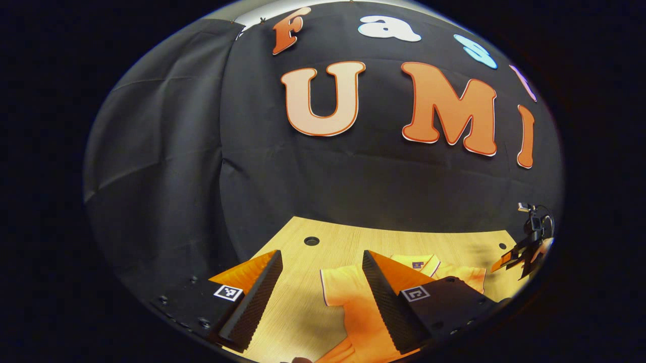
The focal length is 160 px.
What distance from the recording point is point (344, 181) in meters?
0.571

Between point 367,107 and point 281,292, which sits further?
point 367,107

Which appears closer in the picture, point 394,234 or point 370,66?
point 370,66

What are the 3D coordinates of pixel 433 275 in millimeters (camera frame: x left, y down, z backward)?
(-341, 314, -333)

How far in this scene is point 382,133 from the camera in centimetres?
45.3

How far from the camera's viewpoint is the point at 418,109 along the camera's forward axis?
1.217ft

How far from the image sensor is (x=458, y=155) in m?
0.382

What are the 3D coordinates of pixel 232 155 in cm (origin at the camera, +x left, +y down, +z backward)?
(38.0, -14.4, -59.2)

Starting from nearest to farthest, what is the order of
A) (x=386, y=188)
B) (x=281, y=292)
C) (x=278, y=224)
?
(x=281, y=292), (x=386, y=188), (x=278, y=224)

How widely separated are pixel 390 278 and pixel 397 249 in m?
0.484

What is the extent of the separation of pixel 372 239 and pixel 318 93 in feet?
2.050

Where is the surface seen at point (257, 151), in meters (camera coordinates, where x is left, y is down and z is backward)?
(0.260, -0.155, -0.593)

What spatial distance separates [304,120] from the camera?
0.522 m

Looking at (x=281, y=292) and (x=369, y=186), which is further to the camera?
(x=369, y=186)

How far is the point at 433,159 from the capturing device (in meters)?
0.426

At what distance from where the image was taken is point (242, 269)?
10.1 cm

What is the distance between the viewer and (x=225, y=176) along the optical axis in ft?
2.012

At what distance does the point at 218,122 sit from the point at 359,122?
1.871 ft

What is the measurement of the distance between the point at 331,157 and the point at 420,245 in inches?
19.65

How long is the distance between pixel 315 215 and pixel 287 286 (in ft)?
1.243

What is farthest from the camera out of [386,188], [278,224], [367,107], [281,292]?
[278,224]

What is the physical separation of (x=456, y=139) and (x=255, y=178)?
76.1 cm

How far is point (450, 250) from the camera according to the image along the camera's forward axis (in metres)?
0.418
